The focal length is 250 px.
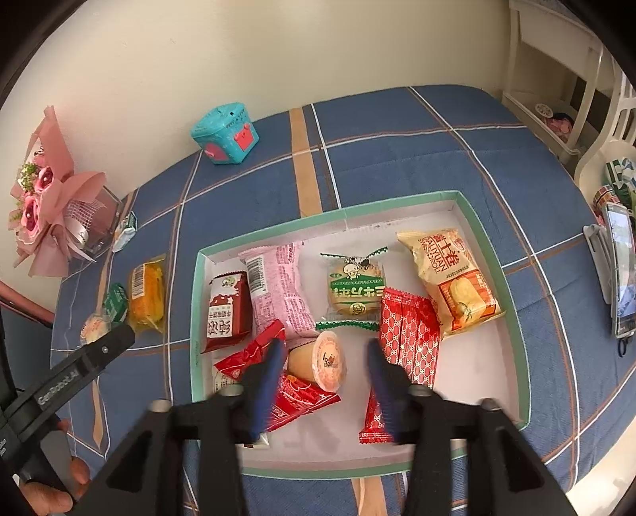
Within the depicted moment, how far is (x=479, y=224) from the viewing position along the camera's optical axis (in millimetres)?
189

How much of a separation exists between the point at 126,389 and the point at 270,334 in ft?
0.904

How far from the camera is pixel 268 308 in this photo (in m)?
0.196

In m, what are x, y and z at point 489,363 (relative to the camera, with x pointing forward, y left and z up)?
(0.169, -0.146, -0.074)

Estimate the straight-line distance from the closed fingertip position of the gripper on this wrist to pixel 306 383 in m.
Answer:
0.061

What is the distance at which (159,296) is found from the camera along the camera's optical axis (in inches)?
10.46

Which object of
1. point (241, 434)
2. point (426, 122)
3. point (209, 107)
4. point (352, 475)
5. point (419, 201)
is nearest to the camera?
point (241, 434)

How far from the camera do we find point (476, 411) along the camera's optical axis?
6.4cm

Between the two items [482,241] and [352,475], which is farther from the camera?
[482,241]

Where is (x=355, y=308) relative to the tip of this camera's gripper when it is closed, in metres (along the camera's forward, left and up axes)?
(0.065, -0.025, 0.013)

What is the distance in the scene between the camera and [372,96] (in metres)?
0.355

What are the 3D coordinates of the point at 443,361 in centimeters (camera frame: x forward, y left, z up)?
(18.1, -10.3, -7.0)

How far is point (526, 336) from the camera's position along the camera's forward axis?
168mm

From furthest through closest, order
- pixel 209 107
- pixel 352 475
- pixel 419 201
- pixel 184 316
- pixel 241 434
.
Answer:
pixel 209 107 → pixel 184 316 → pixel 419 201 → pixel 352 475 → pixel 241 434

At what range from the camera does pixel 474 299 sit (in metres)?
0.163

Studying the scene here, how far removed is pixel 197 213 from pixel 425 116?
39.0cm

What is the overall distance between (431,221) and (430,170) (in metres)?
0.080

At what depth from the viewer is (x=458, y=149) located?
10.38 inches

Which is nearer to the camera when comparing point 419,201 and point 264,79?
point 419,201

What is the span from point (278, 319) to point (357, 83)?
0.445 metres

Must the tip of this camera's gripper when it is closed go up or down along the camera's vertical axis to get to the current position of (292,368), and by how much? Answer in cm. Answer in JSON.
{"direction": "down", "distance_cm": 3.1}

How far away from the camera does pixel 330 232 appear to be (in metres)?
0.251

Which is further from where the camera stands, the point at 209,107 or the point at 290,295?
the point at 209,107

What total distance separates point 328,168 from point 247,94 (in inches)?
9.93

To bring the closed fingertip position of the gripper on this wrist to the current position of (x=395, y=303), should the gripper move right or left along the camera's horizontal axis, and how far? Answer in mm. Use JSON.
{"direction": "right", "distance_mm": 57}

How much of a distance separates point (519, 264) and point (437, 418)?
22.4cm

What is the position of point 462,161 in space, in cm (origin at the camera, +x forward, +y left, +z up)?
(25.5, -18.4, 15.4)
